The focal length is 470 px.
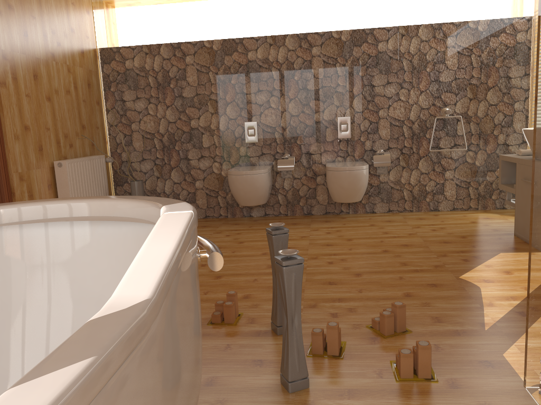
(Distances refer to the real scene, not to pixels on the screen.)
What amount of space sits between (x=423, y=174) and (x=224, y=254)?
2152 mm

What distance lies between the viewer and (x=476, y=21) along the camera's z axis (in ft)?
13.5

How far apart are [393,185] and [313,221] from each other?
85cm

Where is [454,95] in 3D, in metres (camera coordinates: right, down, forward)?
(1.66, -0.97, 4.24)

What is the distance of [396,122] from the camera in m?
4.33

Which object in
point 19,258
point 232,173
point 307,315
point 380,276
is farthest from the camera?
point 232,173

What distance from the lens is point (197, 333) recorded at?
1.15 m

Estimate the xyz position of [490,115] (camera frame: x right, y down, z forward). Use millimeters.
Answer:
(1985, -791, 4238)

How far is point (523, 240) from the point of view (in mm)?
3281

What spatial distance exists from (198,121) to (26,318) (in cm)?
329

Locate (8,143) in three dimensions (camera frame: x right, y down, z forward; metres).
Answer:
(-1.79, -0.41, 3.19)

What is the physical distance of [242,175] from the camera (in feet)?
13.3

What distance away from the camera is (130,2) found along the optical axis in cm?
440

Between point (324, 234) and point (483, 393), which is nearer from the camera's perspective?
point (483, 393)

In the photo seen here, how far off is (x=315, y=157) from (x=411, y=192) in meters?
0.96

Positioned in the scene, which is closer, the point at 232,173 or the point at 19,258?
the point at 19,258

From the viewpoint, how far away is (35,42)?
3.53 meters

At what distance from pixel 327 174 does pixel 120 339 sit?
11.4ft

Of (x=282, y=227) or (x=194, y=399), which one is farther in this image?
(x=282, y=227)

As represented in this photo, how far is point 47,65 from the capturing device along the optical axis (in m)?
3.69

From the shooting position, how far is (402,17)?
418 cm

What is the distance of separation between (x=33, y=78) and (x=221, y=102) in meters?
1.63

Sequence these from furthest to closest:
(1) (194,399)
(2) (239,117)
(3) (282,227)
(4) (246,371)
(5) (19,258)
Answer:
(2) (239,117) → (3) (282,227) → (4) (246,371) → (5) (19,258) → (1) (194,399)
